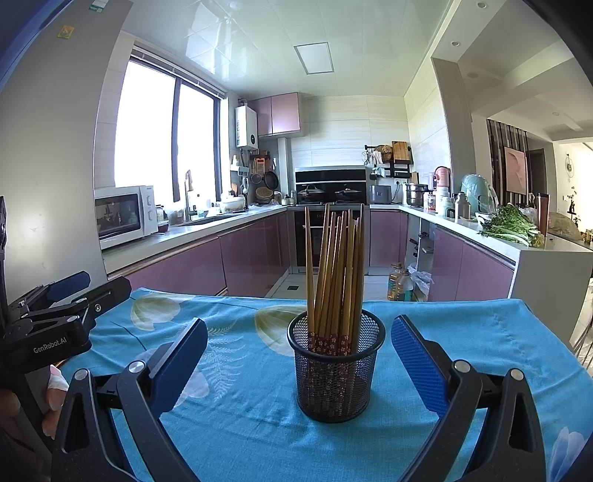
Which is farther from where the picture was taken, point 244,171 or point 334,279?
point 244,171

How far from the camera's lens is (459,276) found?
873mm

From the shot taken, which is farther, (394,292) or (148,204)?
(394,292)

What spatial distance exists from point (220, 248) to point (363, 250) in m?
1.10

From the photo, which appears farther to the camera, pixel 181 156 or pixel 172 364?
pixel 181 156

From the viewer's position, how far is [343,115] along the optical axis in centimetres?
250.4

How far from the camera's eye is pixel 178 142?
1620mm

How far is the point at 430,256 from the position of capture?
4.930ft

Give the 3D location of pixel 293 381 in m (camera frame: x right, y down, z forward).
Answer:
(-0.005, 0.150, 0.246)

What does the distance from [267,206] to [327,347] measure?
7.473ft

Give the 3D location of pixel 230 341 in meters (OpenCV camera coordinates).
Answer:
(-0.105, 0.131, 0.326)

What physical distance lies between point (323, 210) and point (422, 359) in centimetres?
237.3

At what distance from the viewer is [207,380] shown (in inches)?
9.58

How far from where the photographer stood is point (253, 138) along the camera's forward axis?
2.42 meters

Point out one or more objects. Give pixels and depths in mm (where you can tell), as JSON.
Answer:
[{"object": "blue cloth", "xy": [259, 426], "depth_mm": 181}, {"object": "mesh holder", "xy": [335, 375]}]

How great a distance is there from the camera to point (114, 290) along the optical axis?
119 millimetres

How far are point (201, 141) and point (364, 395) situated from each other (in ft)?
8.00

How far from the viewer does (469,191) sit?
4.010ft
